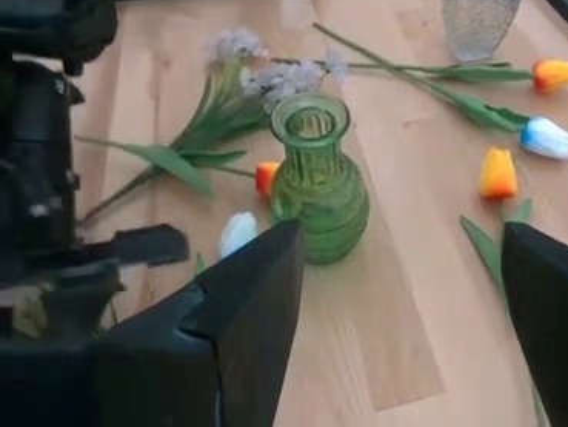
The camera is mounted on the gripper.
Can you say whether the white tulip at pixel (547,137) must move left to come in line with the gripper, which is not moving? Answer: yes
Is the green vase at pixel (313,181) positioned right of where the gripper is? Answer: no
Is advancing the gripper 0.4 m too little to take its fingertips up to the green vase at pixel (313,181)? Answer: no
